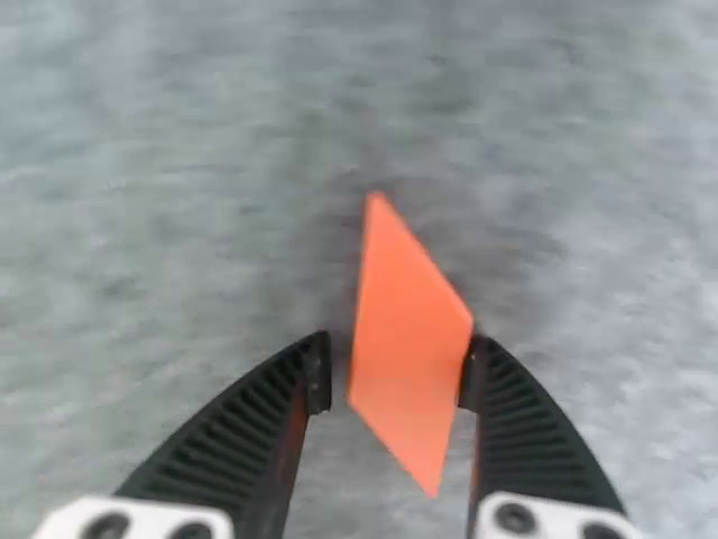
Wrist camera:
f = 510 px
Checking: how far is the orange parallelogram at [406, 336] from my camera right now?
I'd say 116 mm.
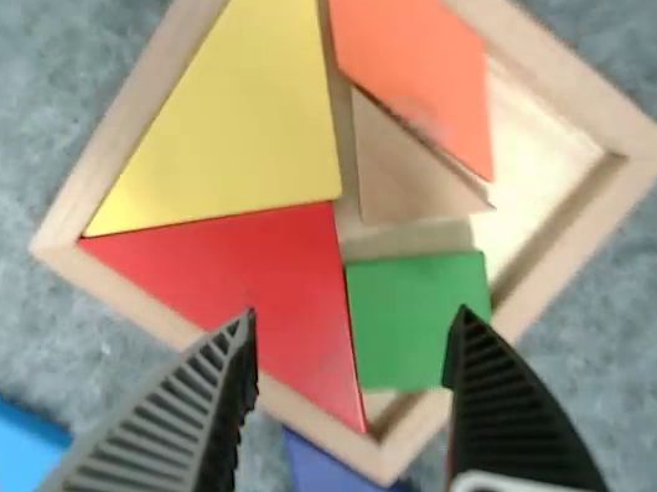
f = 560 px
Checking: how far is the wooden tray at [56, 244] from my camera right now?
I'd say 139 mm.
